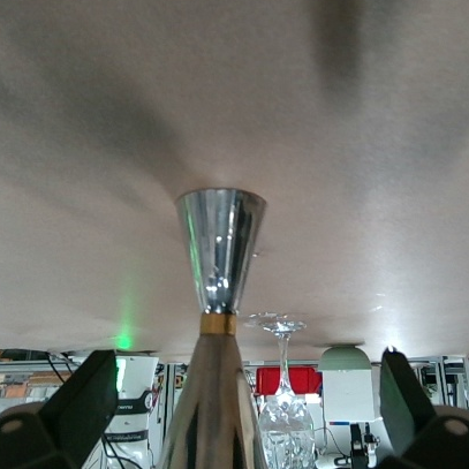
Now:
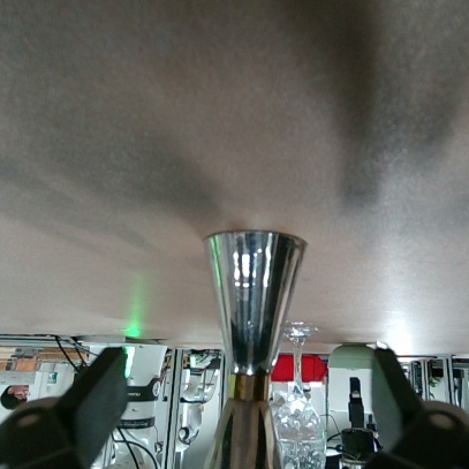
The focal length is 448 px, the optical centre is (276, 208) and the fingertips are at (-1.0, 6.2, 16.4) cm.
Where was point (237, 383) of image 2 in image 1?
[207, 321]
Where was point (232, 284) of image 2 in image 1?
[201, 237]
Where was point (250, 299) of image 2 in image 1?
[218, 250]
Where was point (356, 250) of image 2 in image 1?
[326, 210]
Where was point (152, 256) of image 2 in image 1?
[132, 226]
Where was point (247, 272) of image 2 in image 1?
[213, 225]
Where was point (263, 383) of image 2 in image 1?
[230, 320]
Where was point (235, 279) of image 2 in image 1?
[204, 233]
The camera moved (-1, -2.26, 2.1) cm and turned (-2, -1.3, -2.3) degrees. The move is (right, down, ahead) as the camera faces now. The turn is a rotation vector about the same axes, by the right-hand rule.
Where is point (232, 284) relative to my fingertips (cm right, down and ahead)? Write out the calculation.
Match in image 1: (201, 237)
Lens distortion: small
Corrected for the turn = (201, 237) rotated by (2, 1.3, 2.3) degrees = (211, 218)
Parallax in y = 218 − 284 = -66 px
Pixels from centre = 218 − 208 = 10 px
Depth = (focal length × move down − pixels from centre × move ahead) / parallax = (448 × (-2.26) − 10 × 2.1) / (-66) = (-1012.48 − 21) / (-66) = -1033.48 / (-66) = 15.7 cm
Right of the camera = (x − centre x) × depth / focal length = (232 − 276) × 15.7 / 448 = -1.5 cm
Down from the camera = (y − centre y) × depth / focal length = (284 − 208) × 15.7 / 448 = 2.7 cm
From the fingertips = (right, down, depth) − fingertips = (-1.5, 2.7, 15.7) − (-1.0, 6.2, 16.4) = (-0.5, -3.5, -0.7) cm
Would closing now pinch that exact spot? no
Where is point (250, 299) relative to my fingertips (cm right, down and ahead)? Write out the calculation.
Match in image 1: (218, 250)
Lens distortion: small
Corrected for the turn = (218, 250) rotated by (2, 1.3, 2.3) degrees = (227, 232)
Parallax in y = 232 − 299 = -67 px
Pixels from centre = 232 − 208 = 24 px
Depth = (focal length × move down − pixels from centre × move ahead) / parallax = (448 × (-2.26) − 24 × 2.1) / (-67) = (-1012.48 − 50.4) / (-67) = -1062.88 / (-67) = 15.9 cm
Right of the camera = (x − centre x) × depth / focal length = (250 − 276) × 15.9 / 448 = -0.9 cm
Down from the camera = (y − centre y) × depth / focal length = (299 − 208) × 15.9 / 448 = 3.2 cm
From the fingertips = (right, down, depth) − fingertips = (-0.9, 3.2, 15.9) − (-1.0, 6.2, 16.4) = (0.1, -3.0, -0.5) cm
Would closing now pinch that exact spot? no
